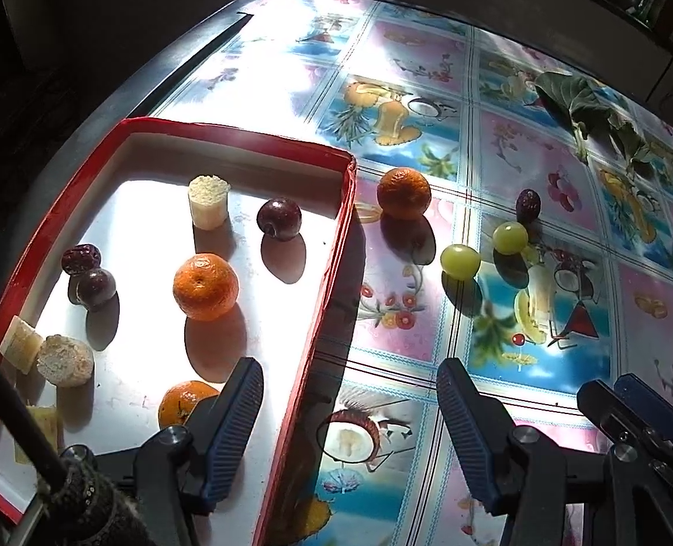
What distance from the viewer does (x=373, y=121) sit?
0.304 metres

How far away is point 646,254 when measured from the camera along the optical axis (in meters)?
0.263

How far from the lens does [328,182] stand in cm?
25.1

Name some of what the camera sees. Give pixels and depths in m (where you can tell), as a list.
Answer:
- red tray (331, 249)
- dark date (528, 205): 0.248 m

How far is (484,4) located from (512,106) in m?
0.922

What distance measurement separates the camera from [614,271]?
0.248 m

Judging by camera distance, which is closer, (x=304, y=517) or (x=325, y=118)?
(x=304, y=517)

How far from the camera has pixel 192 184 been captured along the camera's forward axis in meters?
0.217

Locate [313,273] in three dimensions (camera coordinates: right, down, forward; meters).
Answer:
(-0.014, 0.000, 0.222)

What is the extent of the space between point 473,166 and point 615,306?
172mm

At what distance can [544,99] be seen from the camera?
1.205 ft

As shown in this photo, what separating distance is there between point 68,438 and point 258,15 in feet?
1.718

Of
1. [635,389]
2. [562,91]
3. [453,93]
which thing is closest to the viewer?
[635,389]

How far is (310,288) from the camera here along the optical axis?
0.712ft

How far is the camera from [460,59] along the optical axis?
15.07 inches

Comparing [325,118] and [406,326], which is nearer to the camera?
[406,326]

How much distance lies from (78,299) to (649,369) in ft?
1.386

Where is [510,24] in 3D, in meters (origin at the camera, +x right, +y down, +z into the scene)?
(0.582, -0.850, 0.906)
